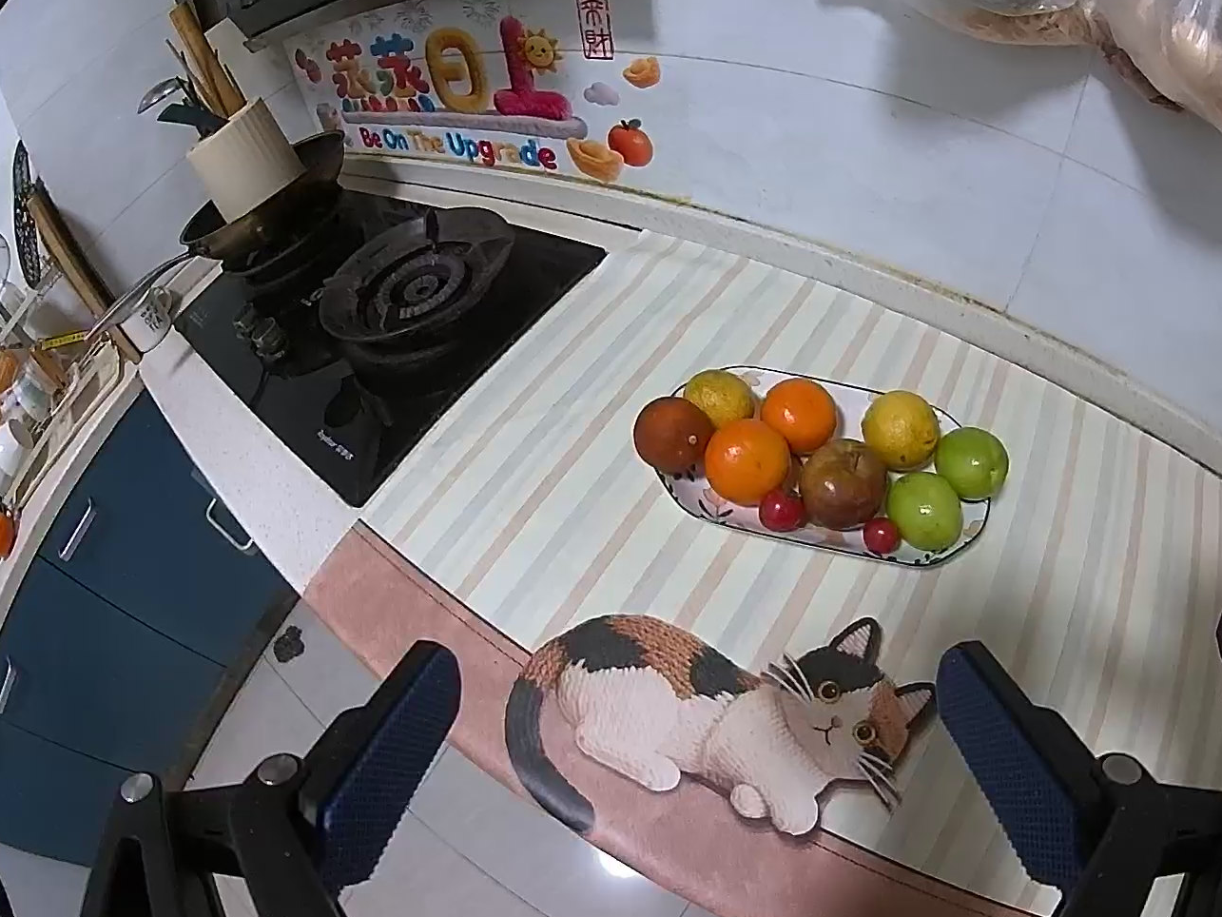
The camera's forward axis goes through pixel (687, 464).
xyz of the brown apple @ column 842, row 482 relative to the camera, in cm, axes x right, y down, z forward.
(10.1, 0.6, 39.5)
